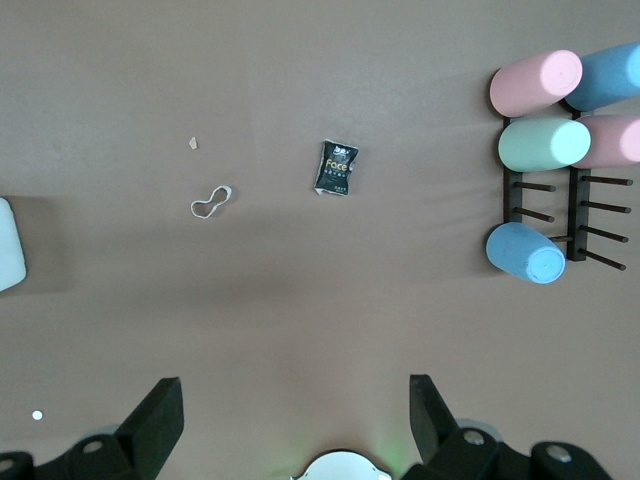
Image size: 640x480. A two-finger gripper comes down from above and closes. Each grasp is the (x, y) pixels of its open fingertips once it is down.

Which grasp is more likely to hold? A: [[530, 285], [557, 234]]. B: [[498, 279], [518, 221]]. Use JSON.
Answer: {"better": "A", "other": "slips"}

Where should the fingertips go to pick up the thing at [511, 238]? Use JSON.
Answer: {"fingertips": [[523, 286], [546, 228]]}

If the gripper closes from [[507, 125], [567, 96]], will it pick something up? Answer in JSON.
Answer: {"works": false, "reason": "misses"}

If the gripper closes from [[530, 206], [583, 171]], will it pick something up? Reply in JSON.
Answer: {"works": false, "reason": "misses"}

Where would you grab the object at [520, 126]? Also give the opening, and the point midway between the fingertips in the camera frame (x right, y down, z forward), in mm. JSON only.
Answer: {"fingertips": [[546, 176], [552, 110]], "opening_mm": 84, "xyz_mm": [298, -128, 504]}

